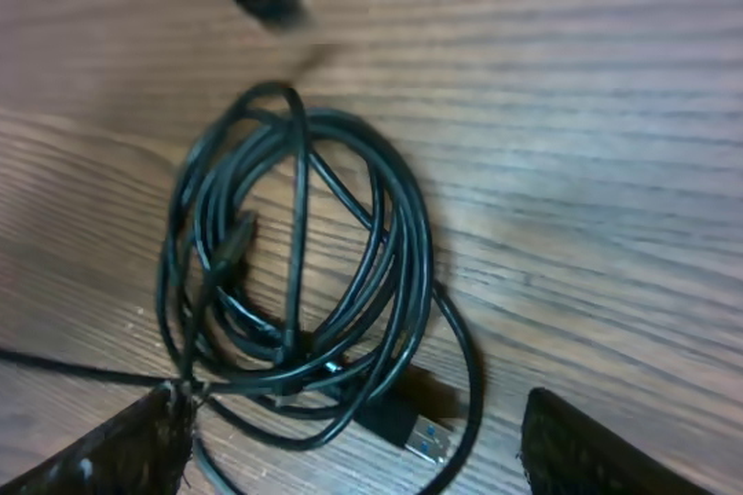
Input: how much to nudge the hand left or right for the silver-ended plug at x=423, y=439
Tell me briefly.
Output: About 2 centimeters to the right.
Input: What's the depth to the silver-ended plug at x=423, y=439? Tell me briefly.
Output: It's roughly 17 centimeters from the lens.
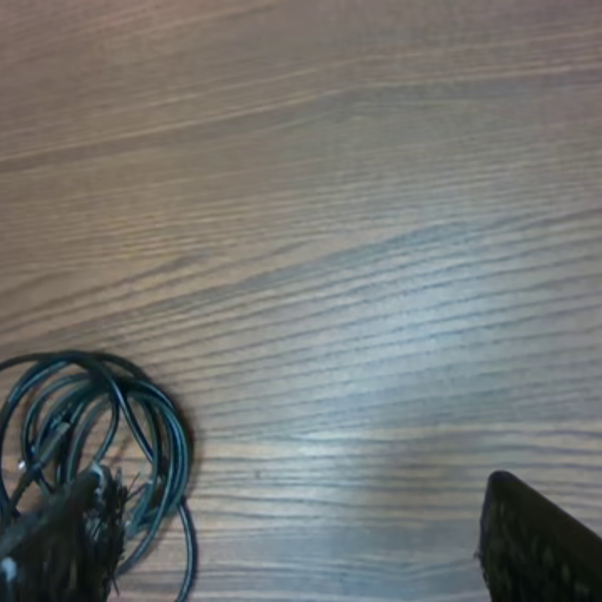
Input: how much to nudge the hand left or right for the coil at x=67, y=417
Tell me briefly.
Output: About 16 centimeters to the left.
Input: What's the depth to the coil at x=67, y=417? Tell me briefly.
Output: It's roughly 34 centimeters from the lens.
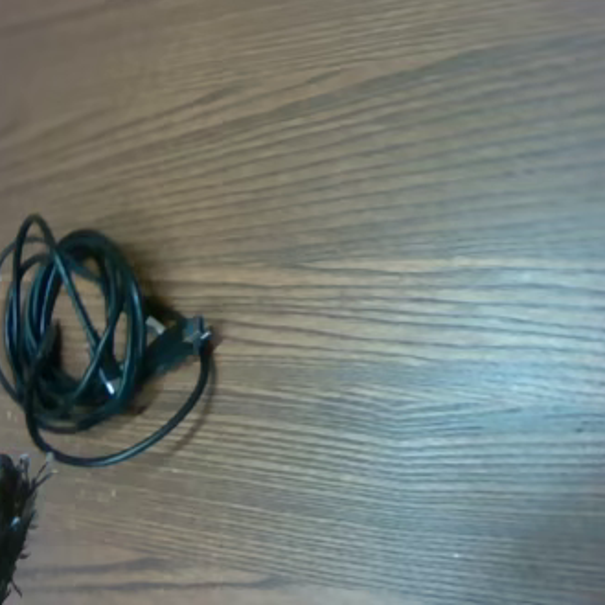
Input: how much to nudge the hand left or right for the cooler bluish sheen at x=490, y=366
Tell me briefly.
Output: About 7 centimeters to the right.
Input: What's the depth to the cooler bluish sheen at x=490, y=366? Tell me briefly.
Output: It's roughly 29 centimeters from the lens.
